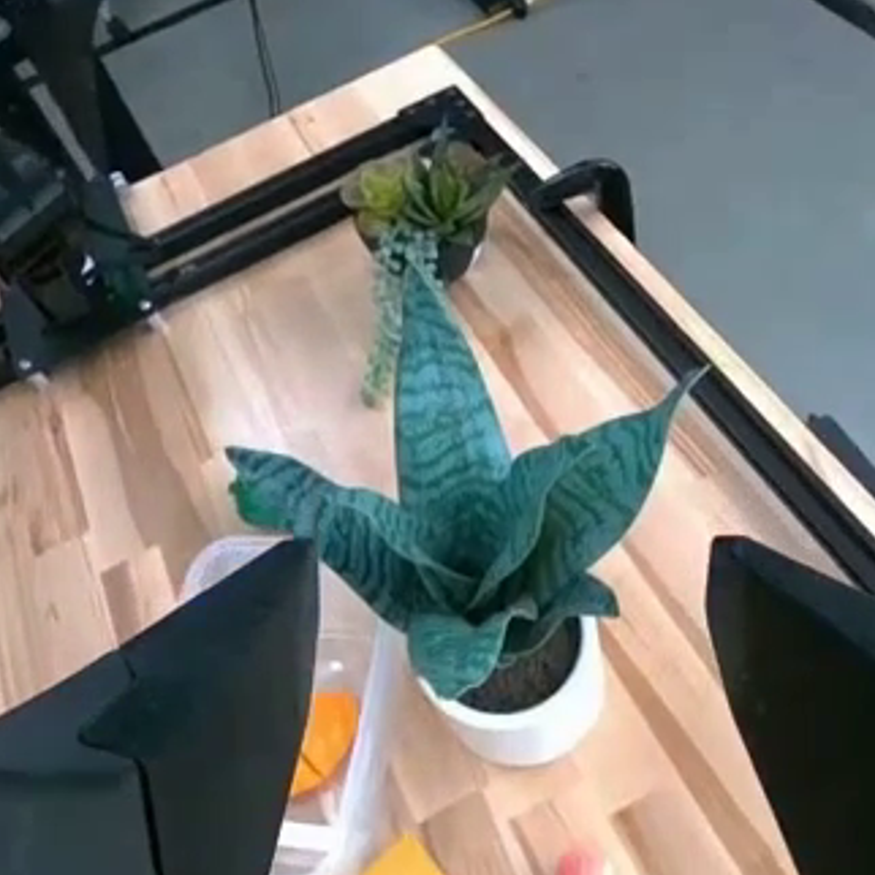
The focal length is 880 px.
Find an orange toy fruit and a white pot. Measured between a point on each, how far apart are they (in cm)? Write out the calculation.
Orange toy fruit: at (330, 729), depth ≈ 48.7 cm
White pot: at (523, 737), depth ≈ 43.1 cm
Difference in the image plane ≈ 10.3 cm
Depth difference = 48.7 - 43.1 = 5.6 cm
Distance = sqrt(difference in the image plane^2 + depth difference^2) = sqrt(10.3^2 + 5.6^2) = 11.7 cm
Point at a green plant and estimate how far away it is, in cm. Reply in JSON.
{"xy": [463, 558], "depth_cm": 39.7}
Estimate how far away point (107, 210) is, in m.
0.79
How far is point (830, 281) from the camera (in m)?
1.70
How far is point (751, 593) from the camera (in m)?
0.09
